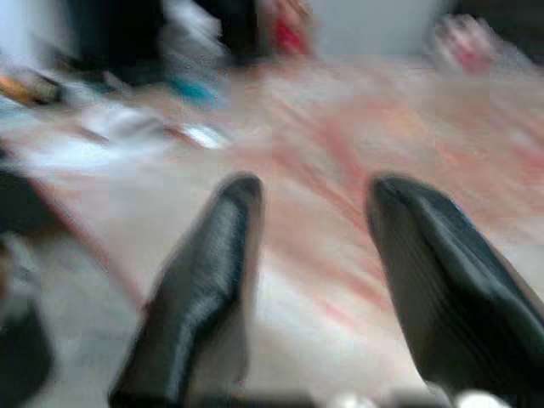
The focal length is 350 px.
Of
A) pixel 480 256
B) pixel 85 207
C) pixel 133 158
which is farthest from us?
pixel 133 158

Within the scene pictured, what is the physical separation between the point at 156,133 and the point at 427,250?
0.399 meters

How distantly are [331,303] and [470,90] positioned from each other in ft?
2.912

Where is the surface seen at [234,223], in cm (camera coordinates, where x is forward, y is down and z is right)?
(6.7, 0.5, -0.7)

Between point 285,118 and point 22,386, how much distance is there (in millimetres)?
888

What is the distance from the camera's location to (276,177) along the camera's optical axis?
33.2 cm

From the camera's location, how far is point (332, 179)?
0.329 metres

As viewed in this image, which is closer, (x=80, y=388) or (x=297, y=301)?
(x=297, y=301)

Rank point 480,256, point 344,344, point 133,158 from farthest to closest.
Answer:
point 133,158
point 344,344
point 480,256

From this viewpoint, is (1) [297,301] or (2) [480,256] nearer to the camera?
(2) [480,256]

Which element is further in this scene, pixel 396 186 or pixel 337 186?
pixel 337 186

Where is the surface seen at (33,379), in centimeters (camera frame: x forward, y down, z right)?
(82.0, 43.4, -56.4)

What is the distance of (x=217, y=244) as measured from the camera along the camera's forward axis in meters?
0.062

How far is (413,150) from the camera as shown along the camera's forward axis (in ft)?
1.325

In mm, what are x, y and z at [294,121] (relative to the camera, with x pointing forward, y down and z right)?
(473, -106, 33)

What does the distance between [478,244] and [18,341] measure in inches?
39.81

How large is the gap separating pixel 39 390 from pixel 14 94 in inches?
30.65

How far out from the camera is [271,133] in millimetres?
432

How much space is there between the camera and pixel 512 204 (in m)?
0.307

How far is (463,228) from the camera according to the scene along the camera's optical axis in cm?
6.4

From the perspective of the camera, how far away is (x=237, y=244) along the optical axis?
6.3 cm

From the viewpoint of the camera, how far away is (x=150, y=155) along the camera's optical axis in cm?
36.9

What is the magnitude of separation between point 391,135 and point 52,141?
414 millimetres
